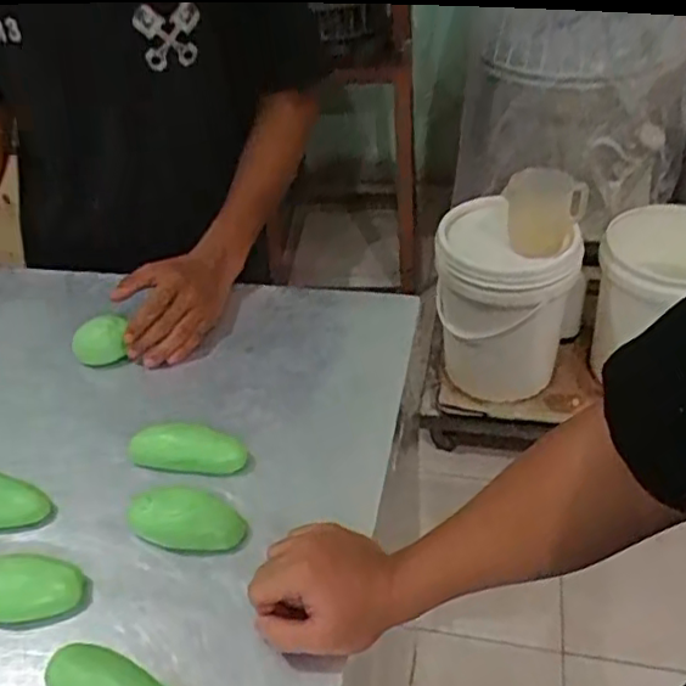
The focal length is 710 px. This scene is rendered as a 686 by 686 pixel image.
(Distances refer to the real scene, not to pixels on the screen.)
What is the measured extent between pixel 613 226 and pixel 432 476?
692mm

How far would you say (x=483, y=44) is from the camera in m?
1.675

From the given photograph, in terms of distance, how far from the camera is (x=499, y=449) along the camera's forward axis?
1694 mm

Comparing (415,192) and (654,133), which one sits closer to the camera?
(654,133)

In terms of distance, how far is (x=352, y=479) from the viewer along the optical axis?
25.57 inches

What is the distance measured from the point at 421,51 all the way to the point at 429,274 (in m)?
0.653

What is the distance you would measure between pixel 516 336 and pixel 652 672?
2.215ft

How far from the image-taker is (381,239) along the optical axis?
2294 millimetres

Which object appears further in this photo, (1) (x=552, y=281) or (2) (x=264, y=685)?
(1) (x=552, y=281)

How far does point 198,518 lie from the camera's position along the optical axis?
59.3 cm

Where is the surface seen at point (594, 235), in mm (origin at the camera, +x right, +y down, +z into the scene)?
(555, -238, 1580)

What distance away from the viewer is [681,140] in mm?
1682

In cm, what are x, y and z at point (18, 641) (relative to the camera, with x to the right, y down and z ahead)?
(-24.9, 23.0, 55.0)

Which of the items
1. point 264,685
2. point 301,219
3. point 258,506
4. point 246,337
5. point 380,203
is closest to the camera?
point 264,685

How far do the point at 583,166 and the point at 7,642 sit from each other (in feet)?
4.621

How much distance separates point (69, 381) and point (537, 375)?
3.718 feet

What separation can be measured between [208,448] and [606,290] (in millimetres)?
1207

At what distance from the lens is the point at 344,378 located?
2.403 ft

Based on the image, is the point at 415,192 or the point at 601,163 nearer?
the point at 601,163

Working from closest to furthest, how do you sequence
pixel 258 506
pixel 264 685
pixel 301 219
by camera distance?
pixel 264 685 → pixel 258 506 → pixel 301 219

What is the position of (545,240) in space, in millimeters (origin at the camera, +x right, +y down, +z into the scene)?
(392, -199, 1385)

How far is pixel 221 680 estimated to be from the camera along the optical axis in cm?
51.6

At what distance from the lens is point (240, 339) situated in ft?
2.576
